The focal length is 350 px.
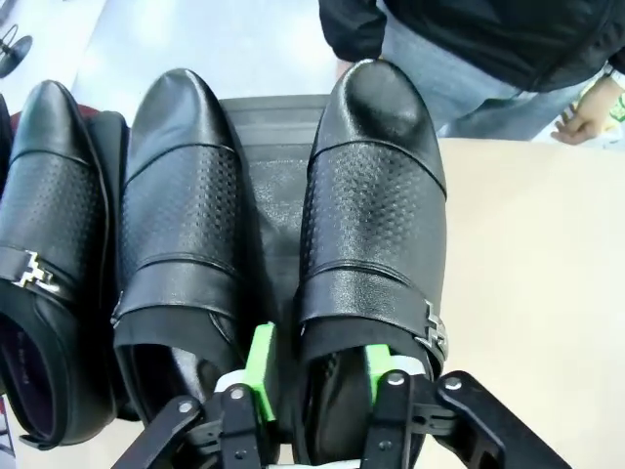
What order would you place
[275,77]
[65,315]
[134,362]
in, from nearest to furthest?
[134,362] < [65,315] < [275,77]

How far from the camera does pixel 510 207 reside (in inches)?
13.12

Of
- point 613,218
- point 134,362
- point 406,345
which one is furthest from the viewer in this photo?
point 613,218

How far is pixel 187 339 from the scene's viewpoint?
0.450 feet

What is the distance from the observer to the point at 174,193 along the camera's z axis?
0.176 m

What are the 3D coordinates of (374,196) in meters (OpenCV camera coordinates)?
(0.027, -0.020, 0.159)

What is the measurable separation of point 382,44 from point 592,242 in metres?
0.338

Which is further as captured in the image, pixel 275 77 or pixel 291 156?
pixel 275 77

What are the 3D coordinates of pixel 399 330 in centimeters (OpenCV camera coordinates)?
(3.2, 3.4, 12.8)

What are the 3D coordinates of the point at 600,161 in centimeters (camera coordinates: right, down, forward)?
(36.6, -10.2, 34.2)

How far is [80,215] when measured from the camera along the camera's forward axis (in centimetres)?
19.9

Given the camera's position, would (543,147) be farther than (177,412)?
Yes

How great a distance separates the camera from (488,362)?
0.306 meters

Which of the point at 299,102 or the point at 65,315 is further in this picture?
the point at 299,102

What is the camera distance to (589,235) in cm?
32.6

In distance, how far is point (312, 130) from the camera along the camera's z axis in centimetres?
22.5

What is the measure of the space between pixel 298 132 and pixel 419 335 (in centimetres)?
15.3

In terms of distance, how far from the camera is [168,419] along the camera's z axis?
0.091m

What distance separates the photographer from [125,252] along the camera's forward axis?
179 millimetres

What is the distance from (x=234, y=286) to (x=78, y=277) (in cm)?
11.9

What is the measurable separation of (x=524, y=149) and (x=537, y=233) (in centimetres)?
9.7

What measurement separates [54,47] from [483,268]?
248.1cm

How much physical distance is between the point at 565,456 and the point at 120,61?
81.29 inches
